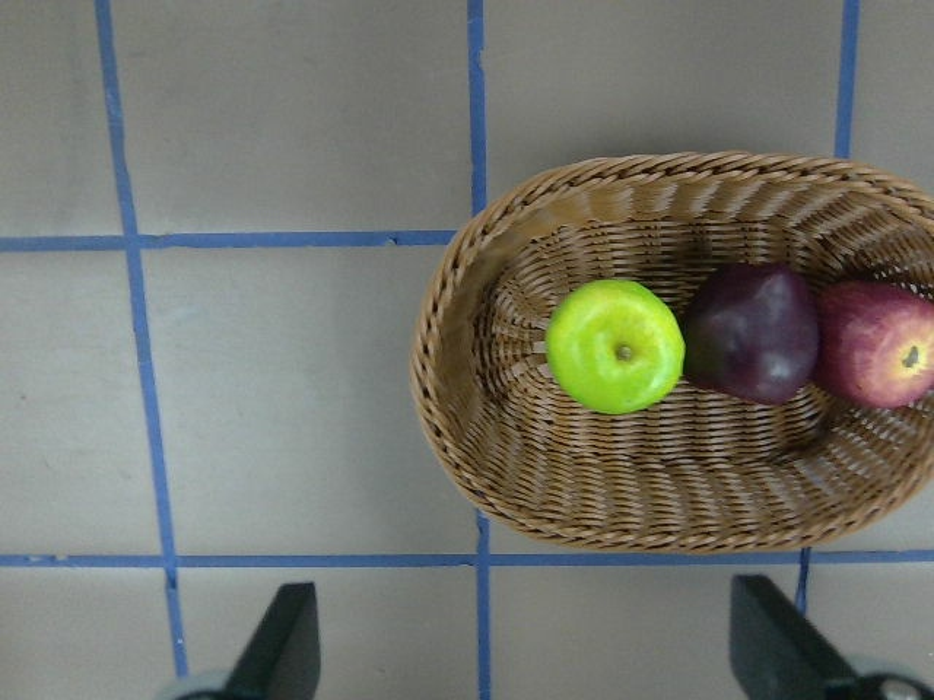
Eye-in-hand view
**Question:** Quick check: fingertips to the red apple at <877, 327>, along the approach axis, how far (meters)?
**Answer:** 0.230 m

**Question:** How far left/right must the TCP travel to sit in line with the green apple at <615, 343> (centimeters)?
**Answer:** right by 7.0 cm

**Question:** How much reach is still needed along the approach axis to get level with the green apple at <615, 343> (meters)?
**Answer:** 0.231 m

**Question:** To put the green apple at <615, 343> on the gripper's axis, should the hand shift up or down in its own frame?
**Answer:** up

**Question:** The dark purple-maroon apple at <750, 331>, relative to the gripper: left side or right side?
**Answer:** right

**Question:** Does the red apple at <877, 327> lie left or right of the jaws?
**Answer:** right

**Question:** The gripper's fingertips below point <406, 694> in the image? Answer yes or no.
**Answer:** no

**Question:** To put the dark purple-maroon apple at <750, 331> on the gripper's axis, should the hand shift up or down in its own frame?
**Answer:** up

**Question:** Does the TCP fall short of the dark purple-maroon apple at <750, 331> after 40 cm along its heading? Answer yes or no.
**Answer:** no

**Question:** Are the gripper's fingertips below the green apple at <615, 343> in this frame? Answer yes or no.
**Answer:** yes

